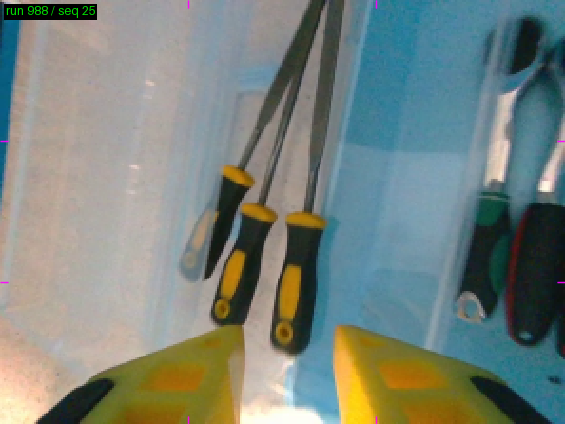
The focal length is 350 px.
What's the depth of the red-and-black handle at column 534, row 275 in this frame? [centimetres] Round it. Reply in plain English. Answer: Around 16 centimeters.
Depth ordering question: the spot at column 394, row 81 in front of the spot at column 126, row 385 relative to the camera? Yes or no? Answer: no
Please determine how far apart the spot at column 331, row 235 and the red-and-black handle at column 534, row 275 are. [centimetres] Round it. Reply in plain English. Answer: My estimate is 11 centimeters.
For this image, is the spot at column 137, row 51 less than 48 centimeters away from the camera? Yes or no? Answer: yes
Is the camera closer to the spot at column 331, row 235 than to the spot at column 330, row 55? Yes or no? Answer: no
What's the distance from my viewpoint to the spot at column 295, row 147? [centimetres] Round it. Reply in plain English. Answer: 24 centimeters.
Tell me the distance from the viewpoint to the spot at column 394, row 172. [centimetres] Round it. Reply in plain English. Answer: Its depth is about 21 centimeters.
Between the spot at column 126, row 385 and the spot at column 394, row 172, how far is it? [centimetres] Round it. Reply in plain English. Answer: Around 18 centimeters, point to point.
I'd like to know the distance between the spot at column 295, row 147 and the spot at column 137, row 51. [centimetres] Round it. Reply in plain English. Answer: The distance is about 21 centimeters.
